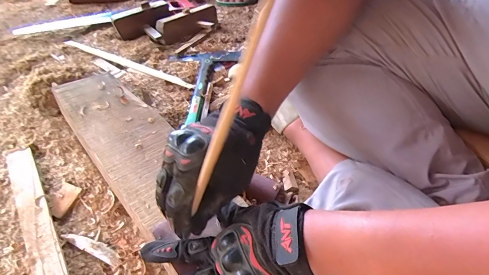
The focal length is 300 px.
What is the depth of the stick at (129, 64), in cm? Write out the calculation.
Endpoints: (66, 41), (194, 87)
Actual span ≈ 30.8 cm
Apparent span = √((194 − 66)² + (87 − 41)²) = 136 px
Depth = focal length × actual span / apparent span = 300 × 30.8 / 136 = 67.9 cm
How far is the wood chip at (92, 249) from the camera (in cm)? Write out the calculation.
Endpoints: (62, 234), (120, 265)
Actual span ≈ 9.1 cm
Apparent span = √((120 − 62)² + (265 − 234)²) = 66 px
Depth = focal length × actual span / apparent span = 300 × 9.1 / 66 = 41.4 cm
